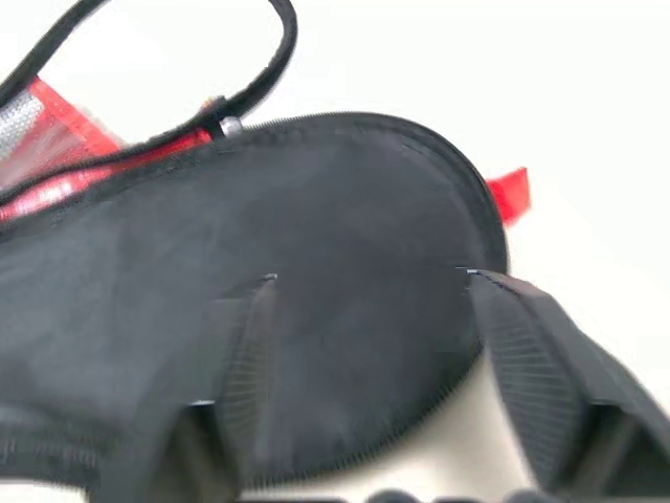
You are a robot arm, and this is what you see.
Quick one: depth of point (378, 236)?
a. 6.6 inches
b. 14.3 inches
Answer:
a
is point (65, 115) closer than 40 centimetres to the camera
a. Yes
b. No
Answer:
a
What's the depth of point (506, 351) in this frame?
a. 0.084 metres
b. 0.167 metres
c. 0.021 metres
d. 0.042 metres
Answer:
a
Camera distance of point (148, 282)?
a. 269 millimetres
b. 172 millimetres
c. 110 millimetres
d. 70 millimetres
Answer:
b
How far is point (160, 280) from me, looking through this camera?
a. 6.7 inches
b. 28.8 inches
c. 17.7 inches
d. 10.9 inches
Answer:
a
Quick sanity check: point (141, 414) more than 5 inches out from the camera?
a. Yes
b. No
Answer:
b
